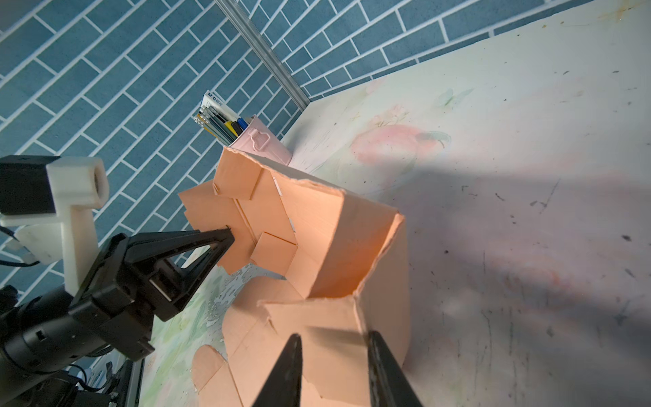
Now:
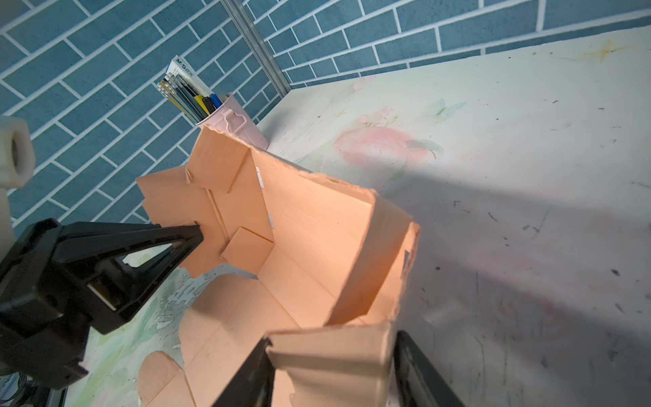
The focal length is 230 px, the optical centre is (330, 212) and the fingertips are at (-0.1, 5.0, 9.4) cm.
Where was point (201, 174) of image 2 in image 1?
[226, 186]
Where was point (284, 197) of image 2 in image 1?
[298, 201]
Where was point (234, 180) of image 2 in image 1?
[254, 189]
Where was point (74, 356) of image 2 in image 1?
[144, 334]
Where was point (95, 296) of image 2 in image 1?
[156, 290]
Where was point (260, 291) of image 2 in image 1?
[288, 290]
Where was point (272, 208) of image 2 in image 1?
[290, 212]
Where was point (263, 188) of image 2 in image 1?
[281, 196]
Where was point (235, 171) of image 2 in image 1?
[254, 181]
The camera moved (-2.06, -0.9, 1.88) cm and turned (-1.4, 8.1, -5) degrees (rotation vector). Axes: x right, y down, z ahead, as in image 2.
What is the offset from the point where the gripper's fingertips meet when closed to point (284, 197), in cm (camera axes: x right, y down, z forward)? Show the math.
In image 1: (298, 201)
Lens distortion: small
Corrected for the turn = (298, 201) rotated by (1.4, -8.1, 5) degrees = (265, 191)
Disparity in x = 265 - 284 = -19 px
Pixels from centre = 265 - 330 = -65 px
Depth = (focal length × move right - pixels from centre × move ahead) / disparity = (230 × (-2.06) - (-65) × 1.88) / (-19) = (-473.8 - (-122.2)) / (-19) = -351.6 / (-19) = 18.5 cm
Right of the camera = (x - centre x) × depth / focal length = (284 - 330) × 18.5 / 230 = -3.7 cm
Down from the camera = (y - centre y) × depth / focal length = (197 - 212) × 18.5 / 230 = -1.2 cm
From the fingertips = (right, down, depth) - fingertips = (-3.7, -1.2, 18.5) - (-0.1, 5.0, 9.4) = (-3.6, -6.2, 9.1) cm
Between the fingers? no
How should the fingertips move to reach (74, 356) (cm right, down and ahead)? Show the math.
In image 1: (144, 334)
Lens distortion: small
Corrected for the turn = (144, 334) rotated by (1.4, -8.1, 5) degrees = (74, 324)
Disparity in y = 324 - 356 = -32 px
Pixels from centre = 324 - 212 = 112 px
Depth = (focal length × move down - pixels from centre × move ahead) / disparity = (230 × (-0.9) - 112 × 1.88) / (-32) = (-207 - 210.56) / (-32) = -417.56 / (-32) = 13.0 cm
Right of the camera ≈ -14.6 cm
Down from the camera ≈ 7.5 cm
From the fingertips = (right, down, depth) - fingertips = (-14.6, 7.5, 13.0) - (-0.1, 5.0, 9.4) = (-14.5, 2.5, 3.6) cm
Between the fingers? no
